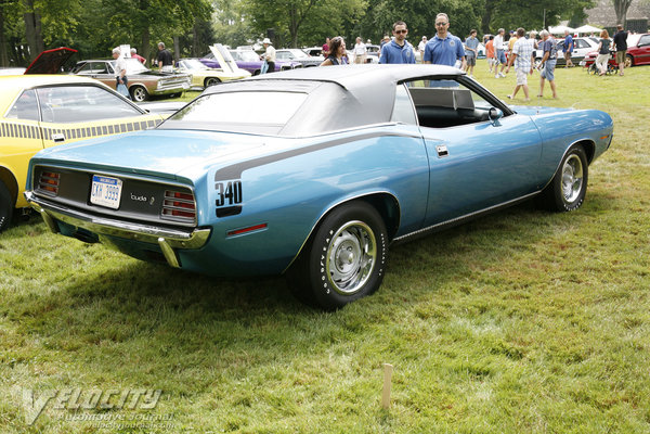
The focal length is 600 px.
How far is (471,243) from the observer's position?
4953 millimetres

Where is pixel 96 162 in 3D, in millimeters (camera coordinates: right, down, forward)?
(-1305, -313, 3424)

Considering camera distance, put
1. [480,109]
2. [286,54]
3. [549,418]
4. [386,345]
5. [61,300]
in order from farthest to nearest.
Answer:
[286,54]
[480,109]
[61,300]
[386,345]
[549,418]

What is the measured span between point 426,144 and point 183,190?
178 centimetres

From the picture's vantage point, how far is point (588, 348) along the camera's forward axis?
3123 millimetres

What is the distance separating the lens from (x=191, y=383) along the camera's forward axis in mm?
2914

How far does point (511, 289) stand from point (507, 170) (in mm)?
1138

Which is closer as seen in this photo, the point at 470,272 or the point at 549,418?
the point at 549,418

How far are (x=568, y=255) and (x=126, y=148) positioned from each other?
3.28 m

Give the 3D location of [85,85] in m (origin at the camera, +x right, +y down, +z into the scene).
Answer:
(-2.49, -1.36, 6.20)

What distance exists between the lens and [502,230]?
527cm

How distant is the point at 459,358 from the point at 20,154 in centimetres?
434

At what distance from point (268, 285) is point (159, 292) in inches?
29.0

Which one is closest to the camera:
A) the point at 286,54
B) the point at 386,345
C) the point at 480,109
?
the point at 386,345

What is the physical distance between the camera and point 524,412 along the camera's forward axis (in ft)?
8.58

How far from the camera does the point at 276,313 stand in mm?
3699

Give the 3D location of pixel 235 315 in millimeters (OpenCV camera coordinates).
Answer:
(-554, 608, 3711)

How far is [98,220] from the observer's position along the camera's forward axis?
133 inches

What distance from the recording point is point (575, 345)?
3164mm

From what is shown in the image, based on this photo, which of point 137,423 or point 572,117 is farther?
point 572,117

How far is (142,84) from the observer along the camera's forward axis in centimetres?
1783

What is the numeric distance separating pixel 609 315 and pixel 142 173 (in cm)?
279

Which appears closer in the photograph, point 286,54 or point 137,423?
point 137,423
